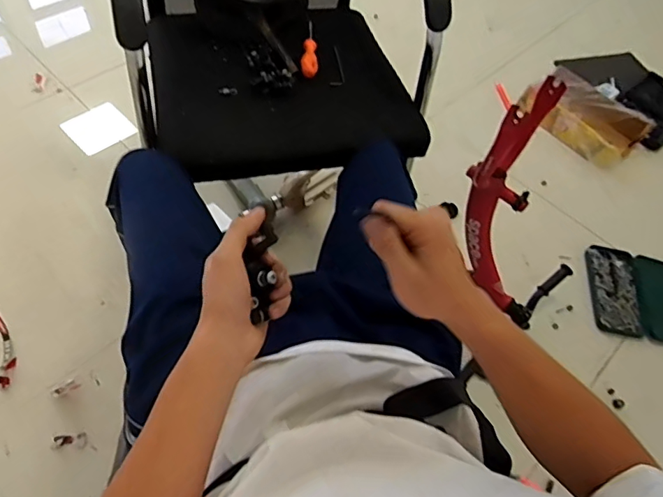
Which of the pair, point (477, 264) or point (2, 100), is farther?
point (2, 100)

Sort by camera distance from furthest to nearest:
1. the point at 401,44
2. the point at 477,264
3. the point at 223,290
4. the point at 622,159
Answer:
the point at 401,44
the point at 622,159
the point at 477,264
the point at 223,290

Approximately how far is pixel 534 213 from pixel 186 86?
38.91 inches

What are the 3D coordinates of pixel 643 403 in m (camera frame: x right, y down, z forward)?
(0.688, 0.345, 1.157)

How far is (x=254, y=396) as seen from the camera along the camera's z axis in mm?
462

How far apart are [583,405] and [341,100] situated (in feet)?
2.149

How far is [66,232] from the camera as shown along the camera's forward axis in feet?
3.895

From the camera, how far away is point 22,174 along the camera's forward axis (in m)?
1.278

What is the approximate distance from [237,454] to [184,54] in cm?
79.1

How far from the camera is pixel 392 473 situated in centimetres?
39.9

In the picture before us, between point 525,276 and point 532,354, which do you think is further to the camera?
point 525,276

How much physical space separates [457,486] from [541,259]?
1.059 m

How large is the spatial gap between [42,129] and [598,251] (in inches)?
61.08

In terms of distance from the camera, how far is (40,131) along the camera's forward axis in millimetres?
1360

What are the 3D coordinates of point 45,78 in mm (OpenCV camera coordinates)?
(-876, -521, 1483)

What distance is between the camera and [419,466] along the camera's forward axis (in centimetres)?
40.4

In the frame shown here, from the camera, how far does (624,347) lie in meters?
1.228

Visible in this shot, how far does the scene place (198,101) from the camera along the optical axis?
2.903 feet

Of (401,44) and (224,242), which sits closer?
(224,242)

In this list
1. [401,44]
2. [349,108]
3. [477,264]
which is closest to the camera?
[349,108]

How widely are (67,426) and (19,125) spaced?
0.887m

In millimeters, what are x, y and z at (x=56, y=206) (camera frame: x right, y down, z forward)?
(-696, -107, 1228)

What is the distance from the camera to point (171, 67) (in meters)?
0.932
